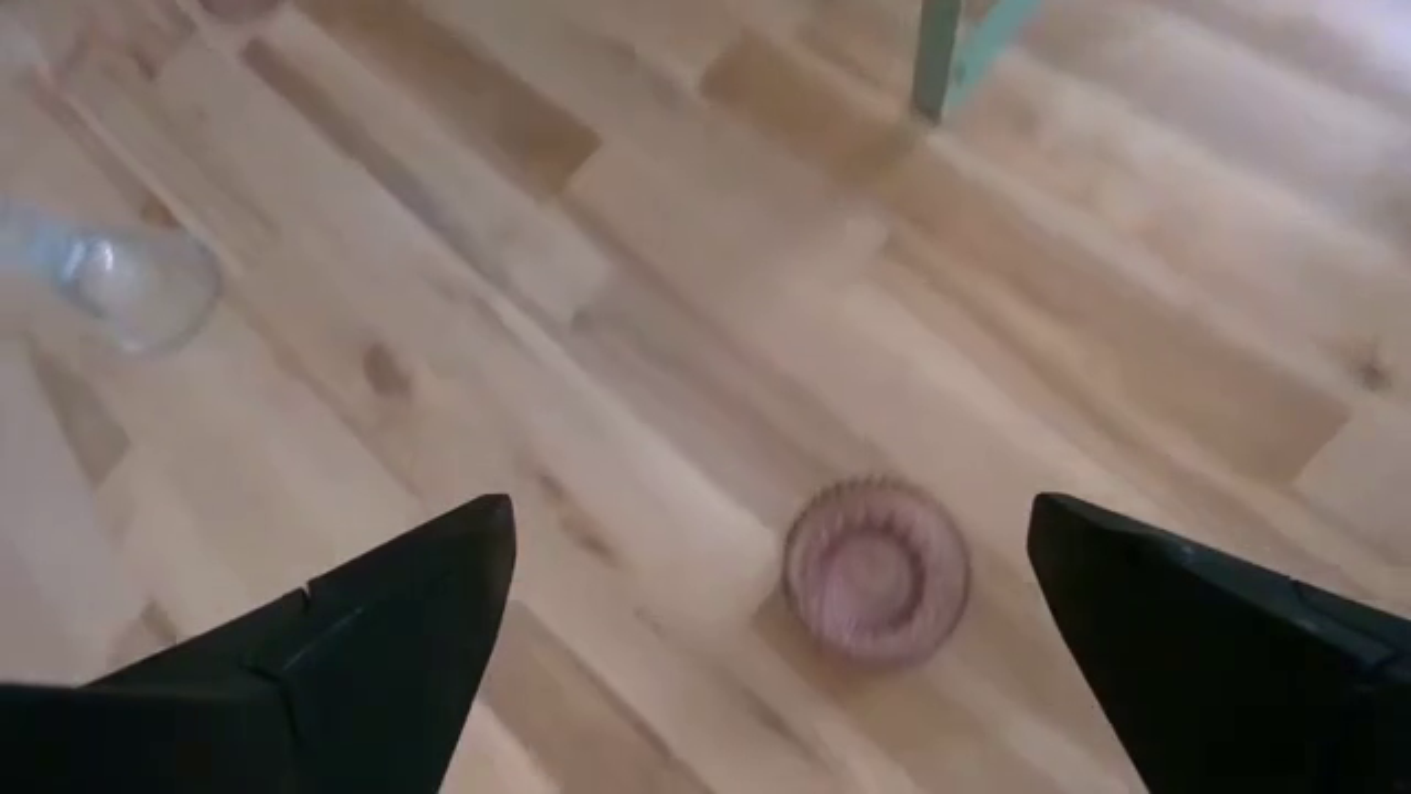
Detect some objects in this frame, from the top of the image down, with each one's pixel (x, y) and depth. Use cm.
green furniture leg: [951, 65], 26.6 cm
clear glass bottle: [148, 290], 38.1 cm

